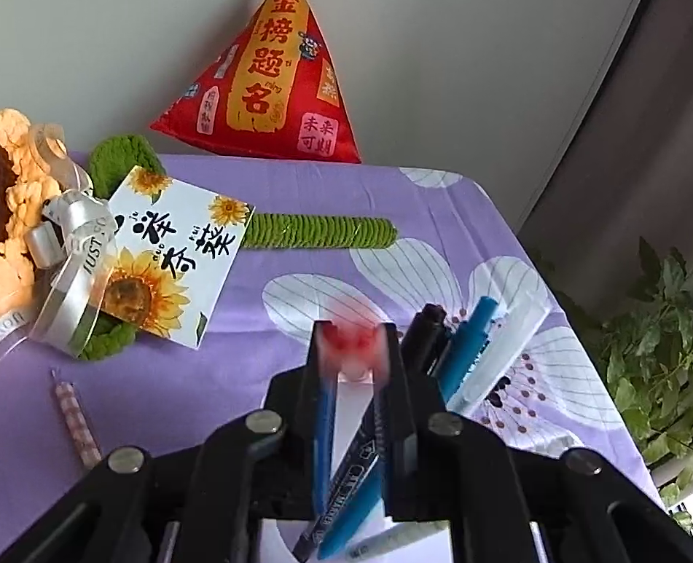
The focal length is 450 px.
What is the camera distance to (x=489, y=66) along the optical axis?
0.568 meters

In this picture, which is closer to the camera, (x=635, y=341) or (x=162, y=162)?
(x=162, y=162)

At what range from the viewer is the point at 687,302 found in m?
0.430

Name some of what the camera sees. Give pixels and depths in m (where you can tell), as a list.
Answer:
- red pyramid-shaped pouch (271, 91): 0.383 m
- red pen (355, 342)

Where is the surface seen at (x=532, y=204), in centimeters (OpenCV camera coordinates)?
(37.2, -14.8, 83.2)

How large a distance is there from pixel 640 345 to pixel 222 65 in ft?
1.779

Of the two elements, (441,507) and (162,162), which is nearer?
(441,507)

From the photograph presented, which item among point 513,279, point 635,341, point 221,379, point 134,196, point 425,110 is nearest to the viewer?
point 221,379

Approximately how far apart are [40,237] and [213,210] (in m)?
0.110

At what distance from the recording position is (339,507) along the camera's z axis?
0.140 metres

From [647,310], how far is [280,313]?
433 millimetres

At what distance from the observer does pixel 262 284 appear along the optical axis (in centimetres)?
28.0

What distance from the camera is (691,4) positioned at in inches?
18.37

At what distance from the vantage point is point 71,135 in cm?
48.4

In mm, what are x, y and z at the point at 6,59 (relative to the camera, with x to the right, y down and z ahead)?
(-421, -250, 376)

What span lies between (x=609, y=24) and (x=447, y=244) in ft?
1.777

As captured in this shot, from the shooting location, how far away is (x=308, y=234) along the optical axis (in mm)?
298

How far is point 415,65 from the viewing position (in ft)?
1.781
